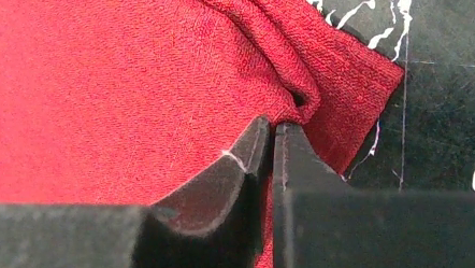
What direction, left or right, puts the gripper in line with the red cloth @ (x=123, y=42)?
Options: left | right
left
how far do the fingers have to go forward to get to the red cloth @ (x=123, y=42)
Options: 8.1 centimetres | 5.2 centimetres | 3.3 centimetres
5.2 centimetres
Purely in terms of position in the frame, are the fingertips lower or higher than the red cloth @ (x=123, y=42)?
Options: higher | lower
lower
